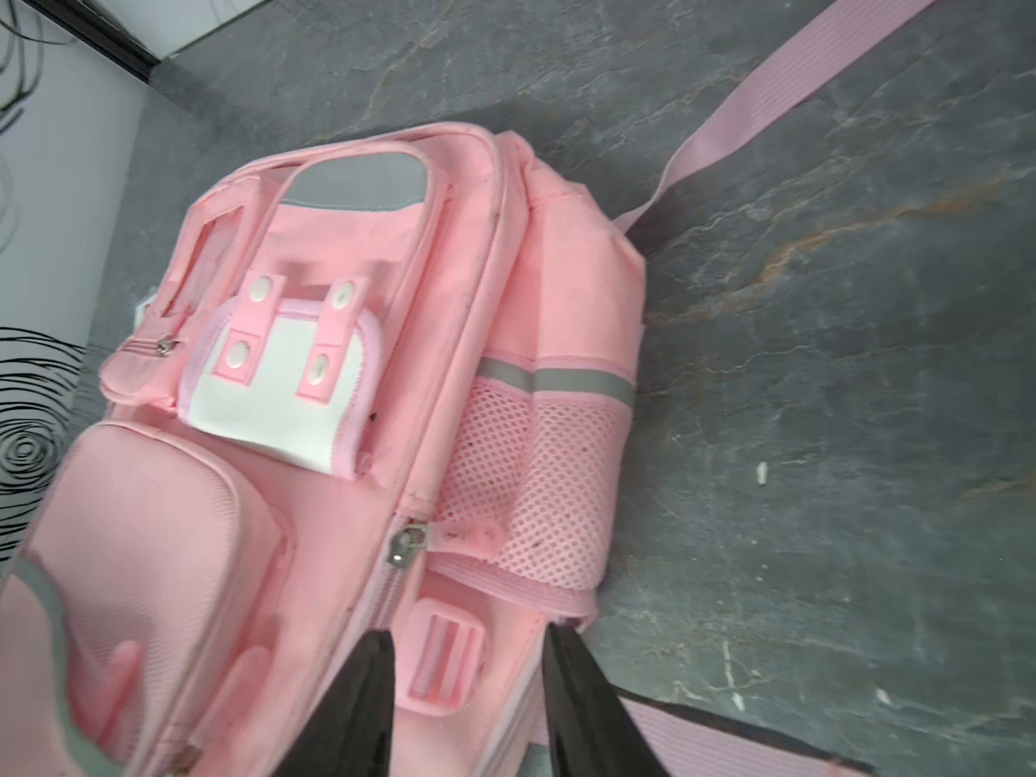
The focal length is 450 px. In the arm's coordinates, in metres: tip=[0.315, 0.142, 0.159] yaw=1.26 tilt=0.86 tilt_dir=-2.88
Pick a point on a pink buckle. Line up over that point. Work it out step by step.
Pink buckle: at (441, 654)
Spot straight below the gripper: (586, 583)
Error right in the image ≈ -0.050 m
Error up in the image ≈ -0.024 m
Image right, in the arm's axes = (cos(yaw), sin(yaw)) = (cos(1.26), sin(1.26)) = (0.306, 0.952)
Image up, in the arm's axes = (-sin(yaw), cos(yaw)) = (-0.952, 0.306)
Move = error right · image right + error up · image up = -0.050 · (0.306, 0.952) + (-0.024) · (-0.952, 0.306) = (0.008, -0.055) m
Goal = tip + move = (0.315, 0.142) + (0.008, -0.055) = (0.323, 0.087) m
Distance to move = √(0.008² + (-0.055)²) = 0.056 m
Already lined up (within 0.02 m)? 0.056 ≥ 0.02, so no
